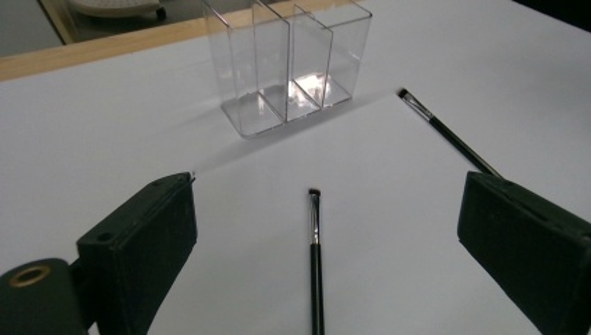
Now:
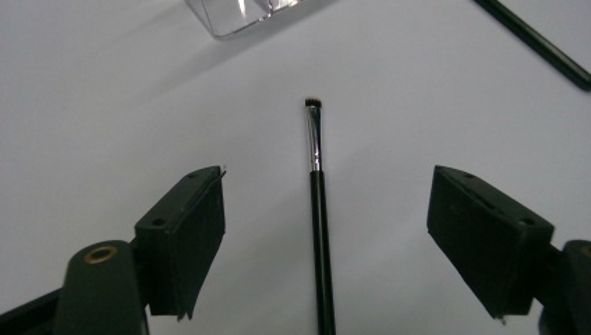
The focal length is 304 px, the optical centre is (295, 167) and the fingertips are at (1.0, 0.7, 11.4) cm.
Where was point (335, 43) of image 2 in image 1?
[332, 149]
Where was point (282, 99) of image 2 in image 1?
[290, 188]
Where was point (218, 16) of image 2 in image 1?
[245, 120]
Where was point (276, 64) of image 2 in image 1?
[287, 161]
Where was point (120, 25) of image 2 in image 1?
[168, 121]
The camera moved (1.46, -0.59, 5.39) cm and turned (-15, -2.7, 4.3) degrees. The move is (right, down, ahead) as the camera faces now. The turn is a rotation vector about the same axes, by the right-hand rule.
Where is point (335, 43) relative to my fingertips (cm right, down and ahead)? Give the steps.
Same point in image 1: (332, 149)
Lens distortion: small
With the camera's turn undone = (332, 149) rotated by (15, 2.7, -4.3) degrees = (344, 62)
Parallax in y = 62 − 43 = 19 px
Pixels from centre = 62 − 167 = -105 px
Depth = (focal length × move down − pixels from centre × move ahead) / parallax = (304 × (-0.59) − (-105) × 5.39) / 19 = (-179.36 − (-565.95)) / 19 = 386.59 / 19 = 20.3 cm
Right of the camera = (x − centre x) × depth / focal length = (335 − 295) × 20.3 / 304 = 2.7 cm
Down from the camera = (y − centre y) × depth / focal length = (43 − 167) × 20.3 / 304 = -8.3 cm
Offset = (right, down, depth) − fingertips = (2.7, -8.3, 20.3) − (1.0, 0.7, 11.4) = (1.7, -9.0, 8.9) cm
Would the fingertips close on that exact spot? no
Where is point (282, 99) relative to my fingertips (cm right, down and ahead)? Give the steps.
Same point in image 1: (290, 188)
Lens distortion: small
With the camera's turn undone = (290, 188) rotated by (15, 2.7, -4.3) degrees = (303, 107)
Parallax in x = 303 − 282 = 21 px
Pixels from centre = 303 − 295 = 8 px
Depth = (focal length × move right − pixels from centre × move ahead) / parallax = (304 × 1.46 − 8 × 5.39) / 21 = (443.84 − 43.12) / 21 = 400.72 / 21 = 19.1 cm
Right of the camera = (x − centre x) × depth / focal length = (282 − 295) × 19.1 / 304 = -0.8 cm
Down from the camera = (y − centre y) × depth / focal length = (99 − 167) × 19.1 / 304 = -4.3 cm
Offset = (right, down, depth) − fingertips = (-0.8, -4.3, 19.1) − (1.0, 0.7, 11.4) = (-1.8, -5.0, 7.7) cm
Would the fingertips close on that exact spot? no
